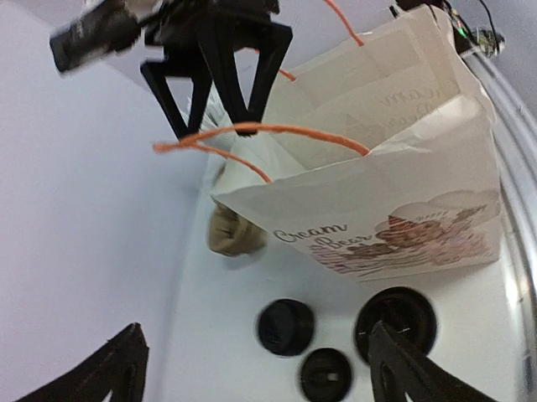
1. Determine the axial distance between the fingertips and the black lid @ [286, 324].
Approx. 210 mm.
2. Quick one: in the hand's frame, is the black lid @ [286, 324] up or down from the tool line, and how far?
Down 249 mm.
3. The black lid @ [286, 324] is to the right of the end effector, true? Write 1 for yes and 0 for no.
1
